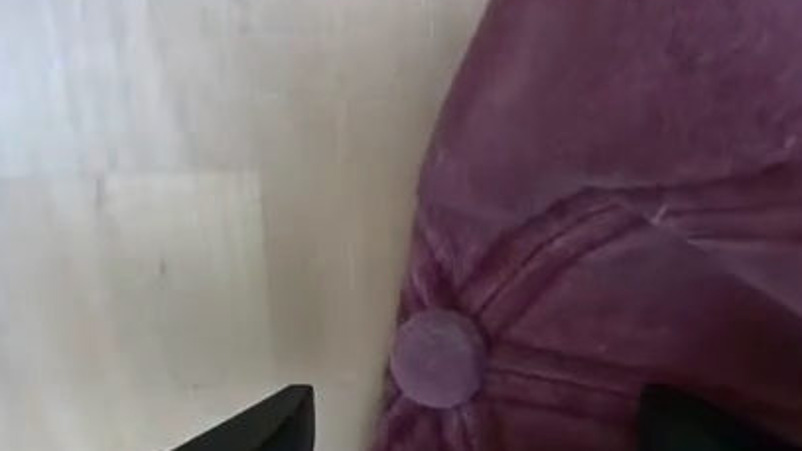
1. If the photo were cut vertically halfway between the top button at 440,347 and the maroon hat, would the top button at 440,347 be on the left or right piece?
Left
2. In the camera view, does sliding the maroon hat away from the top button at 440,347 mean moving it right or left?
Right
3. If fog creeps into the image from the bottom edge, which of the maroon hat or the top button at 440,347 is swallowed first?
The top button
